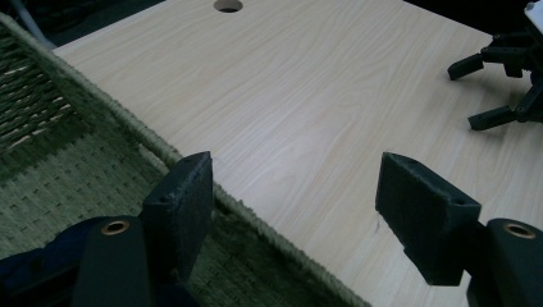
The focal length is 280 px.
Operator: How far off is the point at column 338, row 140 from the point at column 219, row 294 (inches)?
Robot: about 7.9 inches
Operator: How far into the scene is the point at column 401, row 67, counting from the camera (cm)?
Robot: about 41.1 centimetres
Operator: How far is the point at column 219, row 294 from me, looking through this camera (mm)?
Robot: about 214 millimetres
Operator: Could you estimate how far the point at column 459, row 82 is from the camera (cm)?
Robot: about 40.0 centimetres
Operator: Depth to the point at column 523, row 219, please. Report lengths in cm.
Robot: about 28.0 centimetres
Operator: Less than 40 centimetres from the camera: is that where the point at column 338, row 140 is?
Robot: yes
